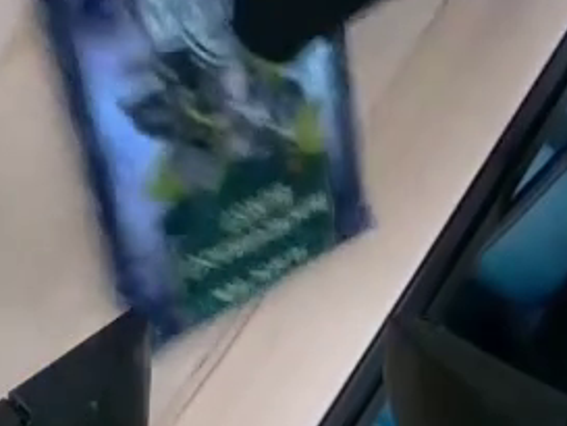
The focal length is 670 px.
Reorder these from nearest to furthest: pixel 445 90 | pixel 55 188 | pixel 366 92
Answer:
pixel 55 188, pixel 366 92, pixel 445 90

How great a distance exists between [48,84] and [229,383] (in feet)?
0.270

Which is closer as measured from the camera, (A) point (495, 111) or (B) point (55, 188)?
(B) point (55, 188)

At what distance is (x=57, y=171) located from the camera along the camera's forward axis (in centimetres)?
11.2

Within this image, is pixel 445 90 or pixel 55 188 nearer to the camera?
pixel 55 188

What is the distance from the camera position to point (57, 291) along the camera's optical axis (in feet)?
0.388

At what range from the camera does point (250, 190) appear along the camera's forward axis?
0.144m

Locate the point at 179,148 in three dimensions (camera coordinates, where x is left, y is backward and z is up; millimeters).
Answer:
(20, -128, 12)

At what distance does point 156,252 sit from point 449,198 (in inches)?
3.92

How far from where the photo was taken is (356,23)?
15.4cm

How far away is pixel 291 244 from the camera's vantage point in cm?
15.7

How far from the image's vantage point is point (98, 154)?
11.7 centimetres

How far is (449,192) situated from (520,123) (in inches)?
1.43

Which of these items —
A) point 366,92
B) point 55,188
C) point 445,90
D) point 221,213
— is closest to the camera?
point 55,188

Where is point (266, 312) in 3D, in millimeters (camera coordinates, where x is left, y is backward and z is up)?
(4, -159, -24)

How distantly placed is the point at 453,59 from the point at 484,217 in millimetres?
55

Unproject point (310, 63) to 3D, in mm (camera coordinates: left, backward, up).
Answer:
(-5, -147, 32)

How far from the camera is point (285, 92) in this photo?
143mm

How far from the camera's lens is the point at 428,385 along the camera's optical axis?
0.090m

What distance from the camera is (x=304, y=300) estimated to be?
0.546 feet

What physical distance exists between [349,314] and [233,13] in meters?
0.089

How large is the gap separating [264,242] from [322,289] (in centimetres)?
2.7
